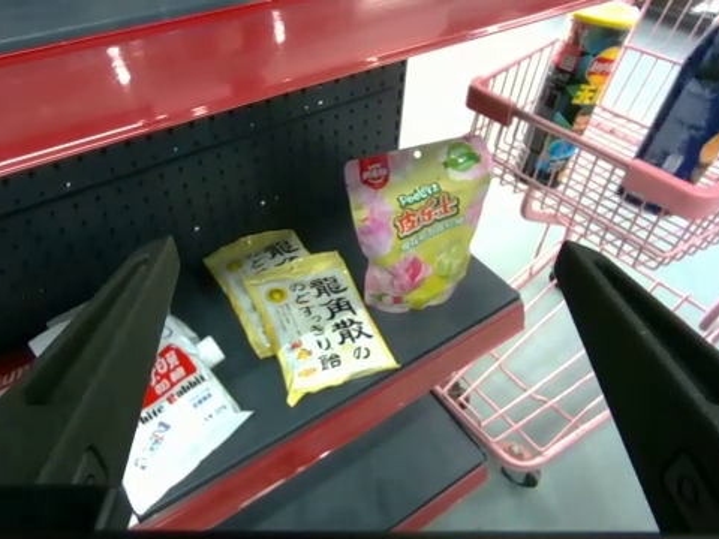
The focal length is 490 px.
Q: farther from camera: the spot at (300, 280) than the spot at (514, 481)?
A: no
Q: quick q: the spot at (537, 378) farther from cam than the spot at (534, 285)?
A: no
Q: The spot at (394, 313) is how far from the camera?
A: 0.616 meters
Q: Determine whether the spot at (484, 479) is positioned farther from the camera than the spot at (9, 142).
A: yes
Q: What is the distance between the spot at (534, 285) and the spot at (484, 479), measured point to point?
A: 0.581 meters
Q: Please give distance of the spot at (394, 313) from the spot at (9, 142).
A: 0.482 meters
